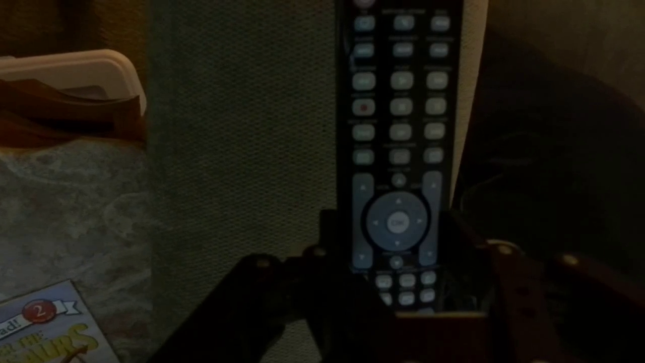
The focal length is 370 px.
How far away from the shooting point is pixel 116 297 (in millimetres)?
365

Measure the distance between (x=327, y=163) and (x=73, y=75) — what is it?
591 mm

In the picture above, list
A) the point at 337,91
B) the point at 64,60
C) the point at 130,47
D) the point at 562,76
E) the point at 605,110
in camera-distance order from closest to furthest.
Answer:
the point at 337,91 → the point at 605,110 → the point at 562,76 → the point at 64,60 → the point at 130,47

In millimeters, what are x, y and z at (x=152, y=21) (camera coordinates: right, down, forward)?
(-111, -105, 239)

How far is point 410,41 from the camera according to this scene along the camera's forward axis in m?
0.14

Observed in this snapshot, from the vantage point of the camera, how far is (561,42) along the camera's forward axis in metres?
0.55

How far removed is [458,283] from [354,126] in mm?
75

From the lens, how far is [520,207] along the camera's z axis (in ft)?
1.07

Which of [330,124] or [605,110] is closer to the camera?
[330,124]

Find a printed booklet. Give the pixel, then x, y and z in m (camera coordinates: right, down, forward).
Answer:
(56,327), at (-0.258, 0.138, 0.354)

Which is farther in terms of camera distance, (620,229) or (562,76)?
(562,76)

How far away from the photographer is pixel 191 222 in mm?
246

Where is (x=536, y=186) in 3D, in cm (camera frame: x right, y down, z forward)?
(18.9, 0.2, 33.2)

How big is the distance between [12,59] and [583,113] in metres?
0.82

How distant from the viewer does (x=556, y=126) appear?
0.36 metres

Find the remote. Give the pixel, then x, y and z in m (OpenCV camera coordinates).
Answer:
(402,121), at (0.030, -0.024, 0.143)

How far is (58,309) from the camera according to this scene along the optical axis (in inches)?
13.75

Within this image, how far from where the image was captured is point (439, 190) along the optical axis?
5.90 inches

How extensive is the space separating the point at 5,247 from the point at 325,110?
31.3cm
